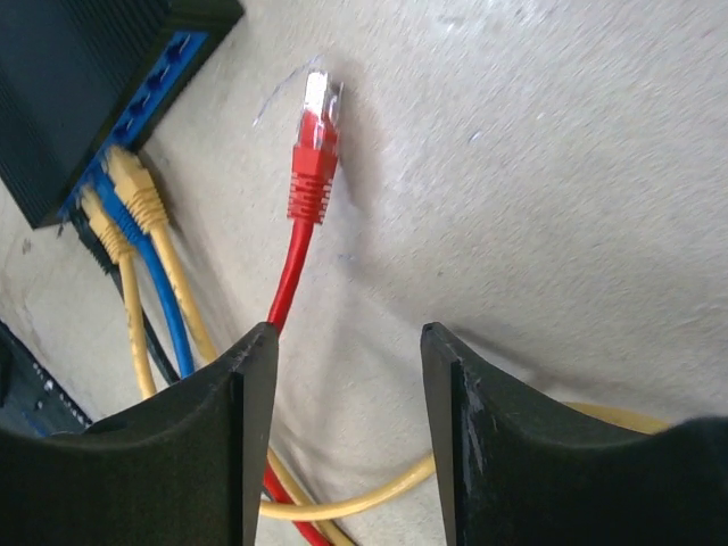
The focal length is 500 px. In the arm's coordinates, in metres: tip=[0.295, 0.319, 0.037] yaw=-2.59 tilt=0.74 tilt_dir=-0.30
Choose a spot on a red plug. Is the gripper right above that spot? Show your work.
Red plug: pixel (313, 159)
Where the gripper would land: (389, 337)
Gap right in the image ≈ -0.014 m
Gap up in the image ≈ 0.060 m
Image right, in the arm's axes = (cos(yaw), sin(yaw)) = (cos(-2.59), sin(-2.59)) = (-0.852, -0.524)
Image up, in the arm's axes = (-sin(yaw), cos(yaw)) = (0.524, -0.852)
Move = gap right × image right + gap up × image up = -0.014 × (-0.852, -0.524) + 0.060 × (0.524, -0.852) = (0.043, -0.044) m
Goal = tip + move = (0.295, 0.319) + (0.043, -0.044) = (0.338, 0.275) m
Length of the move = √(0.043² + (-0.044)²) = 0.062 m
Lined up (within 0.02 m)? 0.062 ≥ 0.02, so no
